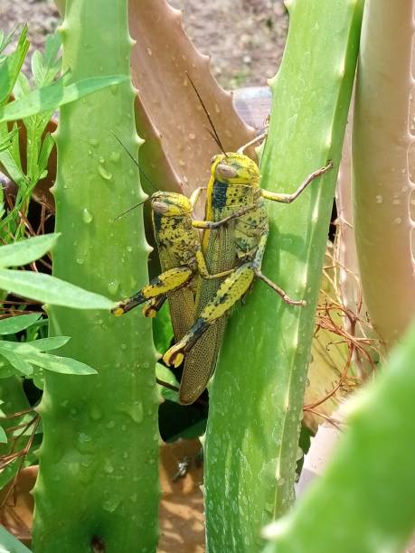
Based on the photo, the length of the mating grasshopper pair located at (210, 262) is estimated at 65 millimetres.
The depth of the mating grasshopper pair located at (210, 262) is 268 millimetres.
